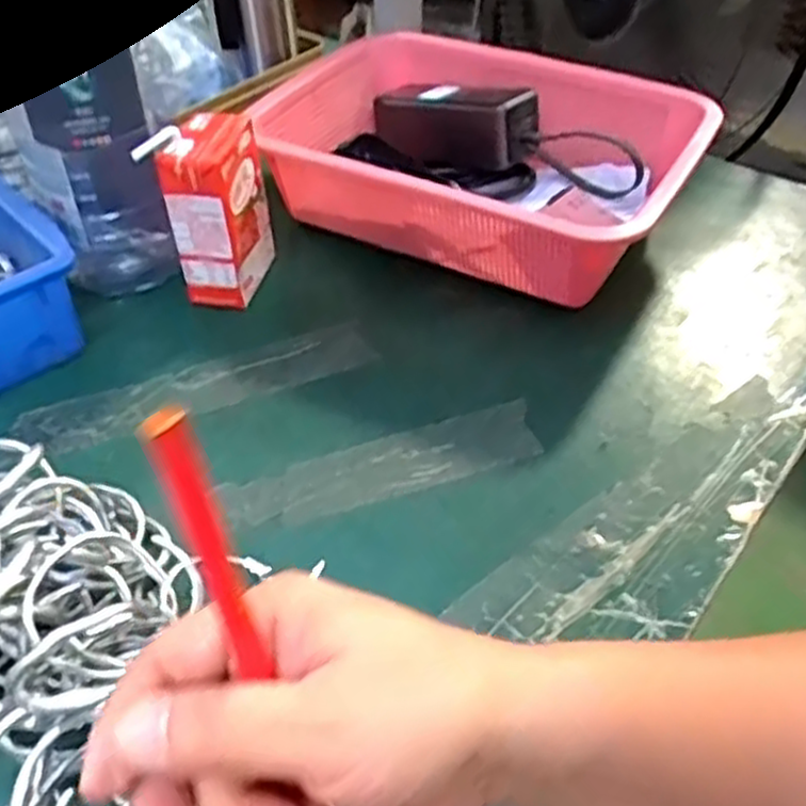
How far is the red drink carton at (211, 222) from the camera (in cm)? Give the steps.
Edge pixels: (171, 125), (246, 307)
True span ≈ 12.9 cm
Span in the image = √((246 - 171)² + (307 - 125)²) = 197 px
Focal length ≈ 820 px
Distance = focal length × true span / span in the image = 820 × 12.9 / 197 = 53.7 cm
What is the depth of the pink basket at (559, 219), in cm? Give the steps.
Edge pixels: (250, 105), (668, 208)
True span ≈ 31.4 cm
Span in the image = √((668 - 250)² + (208 - 105)²) = 431 px
Distance = focal length × true span / span in the image = 820 × 31.4 / 431 = 59.7 cm
